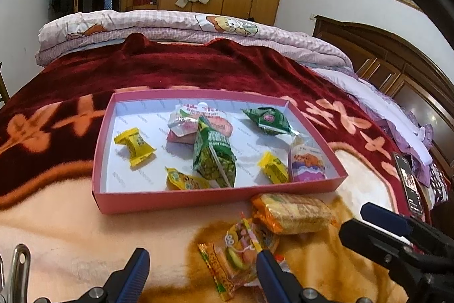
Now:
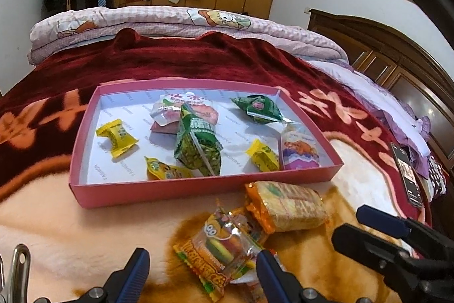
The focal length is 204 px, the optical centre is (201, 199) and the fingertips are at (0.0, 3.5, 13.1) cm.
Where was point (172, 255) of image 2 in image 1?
[192, 260]
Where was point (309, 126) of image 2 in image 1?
[316, 138]
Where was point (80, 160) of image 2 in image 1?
[100, 167]
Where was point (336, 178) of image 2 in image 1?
[340, 189]
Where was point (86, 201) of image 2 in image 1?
[108, 208]
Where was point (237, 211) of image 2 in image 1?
[249, 220]
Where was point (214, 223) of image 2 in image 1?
[234, 234]
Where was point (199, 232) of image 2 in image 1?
[217, 239]
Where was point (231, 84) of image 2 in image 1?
[242, 95]
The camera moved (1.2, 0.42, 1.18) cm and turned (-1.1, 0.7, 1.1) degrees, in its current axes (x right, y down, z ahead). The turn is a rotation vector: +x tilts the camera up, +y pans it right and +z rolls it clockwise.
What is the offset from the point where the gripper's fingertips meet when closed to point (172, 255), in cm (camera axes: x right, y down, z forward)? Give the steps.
Same point in image 1: (192, 260)
Lens distortion: small
Without the rotation = (192, 260) rotated by (1.1, -0.7, -1.1) degrees = (191, 256)
Disparity in x = 191 - 172 = 19 px
Pixels from centre = 191 - 201 = -10 px
Depth = (focal length * move right - pixels from centre * move ahead) / disparity = (204 * 1.2 - (-10) * 1.18) / 19 = (244.8 - (-11.8)) / 19 = 256.6 / 19 = 13.5 cm
Right of the camera = (x - centre x) * depth / focal length = (172 - 201) * 13.5 / 204 = -1.9 cm
Down from the camera = (y - centre y) * depth / focal length = (255 - 199) * 13.5 / 204 = 3.7 cm
Offset = (right, down, depth) - fingertips = (-1.9, 3.7, 13.5) - (0.0, 3.5, 13.1) = (-1.9, 0.2, 0.4) cm
Is that point where the fingertips would close? yes
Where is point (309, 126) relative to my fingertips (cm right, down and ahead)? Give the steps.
Same point in image 1: (316, 138)
Lens distortion: too large to triangulate
Depth ~ 24.2 cm
Right of the camera ~ 15.0 cm
Down from the camera ~ -10.1 cm
Offset = (right, down, depth) - fingertips = (15.0, -10.1, 24.2) - (0.0, 3.5, 13.1) = (15.0, -13.6, 11.1) cm
Is that point where the fingertips would close? no
